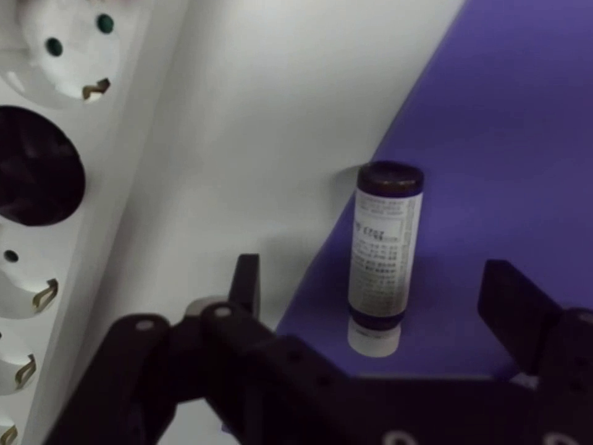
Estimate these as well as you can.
Can you estimate how long the bottle is? Roughly is fine. 8 centimetres.
How far into the scene is the bottle, counting from the camera? Roughly is fine. 17 centimetres.
Determine whether the bottle is narrower than 1 centimetre. (yes/no) No.
